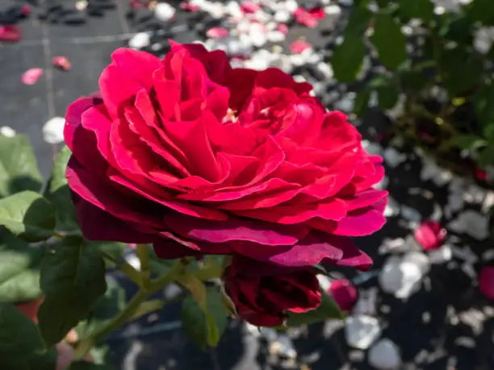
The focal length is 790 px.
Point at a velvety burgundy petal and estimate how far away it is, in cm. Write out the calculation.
Position in the image: (234, 230)
Edge pixels: (166, 225), (305, 234)
Apparent size = √((305 - 166)² + (234 - 225)²) = 139 px
Physical size ≈ 4.3 cm
Distance from the camera = focal length × physical size / apparent size = 790 × 4.3 / 139 = 24.4 cm
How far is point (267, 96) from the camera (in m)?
0.280
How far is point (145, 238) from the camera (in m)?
0.250
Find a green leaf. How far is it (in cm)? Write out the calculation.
Position in the image: (69, 286)
Edge pixels: (51, 343), (83, 240)
Apparent size = √((83 - 51)² + (343 - 240)²) = 108 px
Physical size ≈ 4.2 cm
Distance from the camera = focal length × physical size / apparent size = 790 × 4.2 / 108 = 30.7 cm
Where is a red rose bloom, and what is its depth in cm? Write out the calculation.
Position in the image: (219, 164)
Edge pixels: (67, 125), (384, 205)
Apparent size = √((384 - 67)² + (205 - 125)²) = 327 px
Physical size ≈ 10.5 cm
Distance from the camera = focal length × physical size / apparent size = 790 × 10.5 / 327 = 25.4 cm
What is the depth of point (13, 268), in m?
0.337
